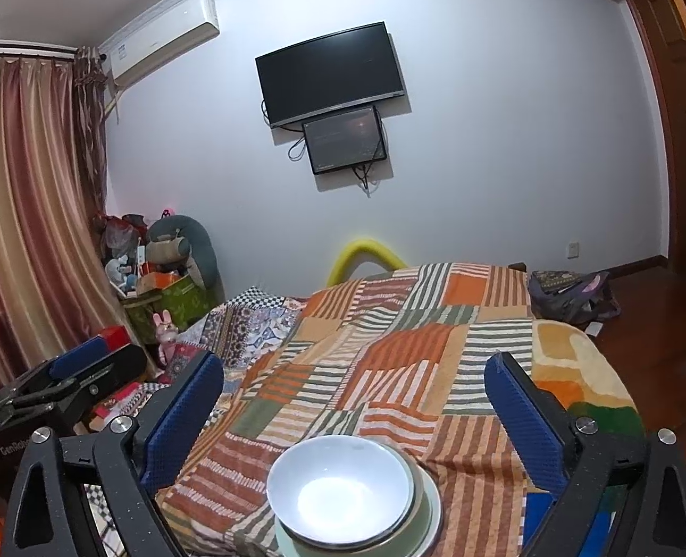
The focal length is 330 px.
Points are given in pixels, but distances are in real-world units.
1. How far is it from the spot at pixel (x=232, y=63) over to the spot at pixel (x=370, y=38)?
0.8m
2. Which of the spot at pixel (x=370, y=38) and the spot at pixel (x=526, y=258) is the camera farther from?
The spot at pixel (x=526, y=258)
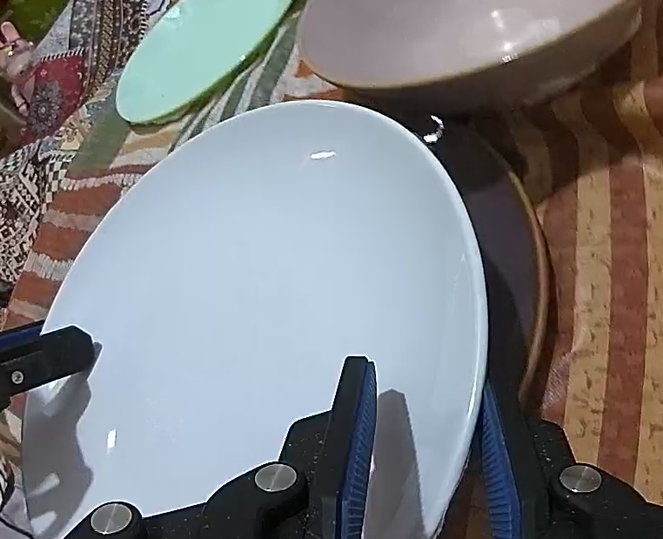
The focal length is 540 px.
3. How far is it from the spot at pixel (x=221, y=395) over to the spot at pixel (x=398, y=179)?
0.1m
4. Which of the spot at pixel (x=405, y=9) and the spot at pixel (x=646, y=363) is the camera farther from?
The spot at pixel (x=405, y=9)
